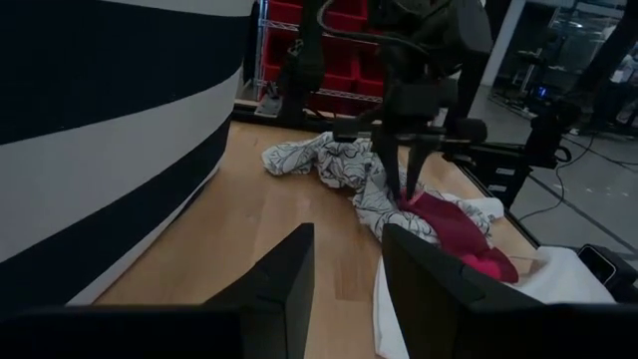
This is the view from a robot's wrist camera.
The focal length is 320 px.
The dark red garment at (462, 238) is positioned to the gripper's right.
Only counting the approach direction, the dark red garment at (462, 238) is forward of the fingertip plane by 21.9 centimetres.
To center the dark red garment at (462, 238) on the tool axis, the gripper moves 14.5 centimetres right and 12.5 centimetres down.
